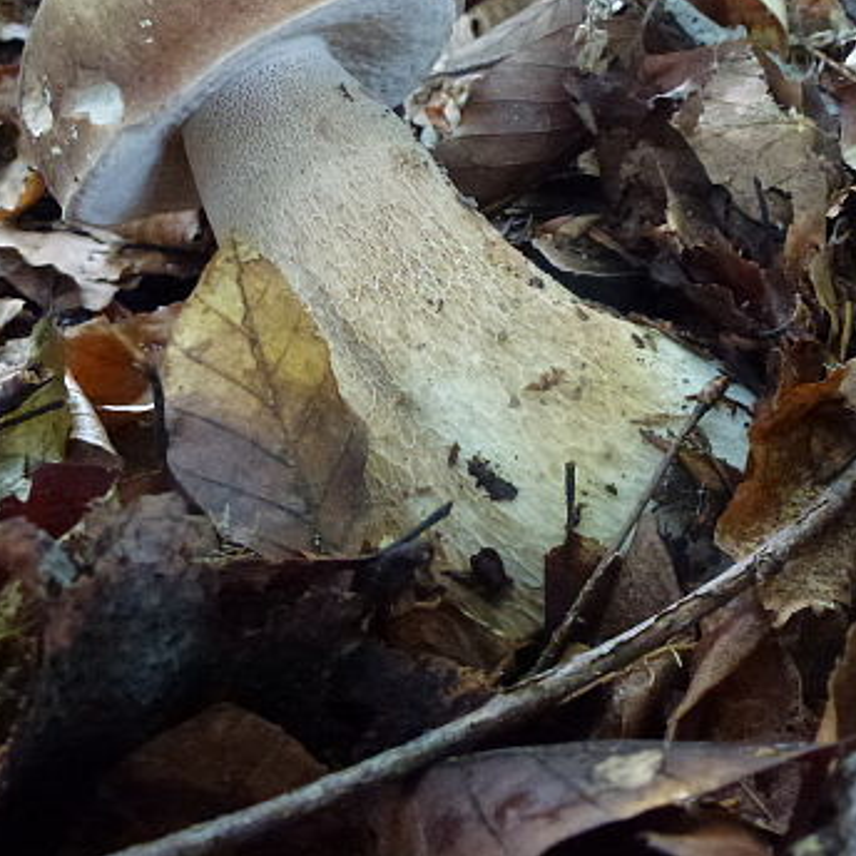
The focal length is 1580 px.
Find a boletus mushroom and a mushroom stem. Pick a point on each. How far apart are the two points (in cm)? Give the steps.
Boletus mushroom: pixel (354, 207), depth ≈ 32.5 cm
Mushroom stem: pixel (439, 319), depth ≈ 31.4 cm
Difference in the image plane ≈ 2.9 cm
Depth difference = 32.5 - 31.4 = 1.1 cm
Total distance = √(difference in the image plane² + depth difference²) = √(2.9² + 1.1²) = 3.1 cm
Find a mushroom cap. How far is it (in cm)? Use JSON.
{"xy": [210, 26], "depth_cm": 29.4}
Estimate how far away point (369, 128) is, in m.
0.336
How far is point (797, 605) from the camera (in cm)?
25.0
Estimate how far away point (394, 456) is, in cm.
30.2
